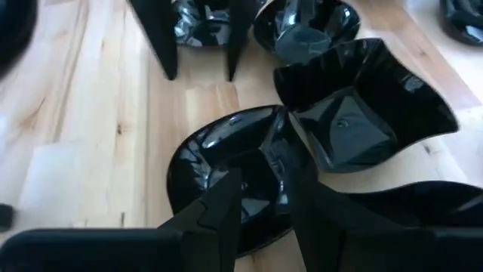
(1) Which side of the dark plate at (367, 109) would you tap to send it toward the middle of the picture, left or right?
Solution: right
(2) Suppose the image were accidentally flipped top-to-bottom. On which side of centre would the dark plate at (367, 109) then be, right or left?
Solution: right
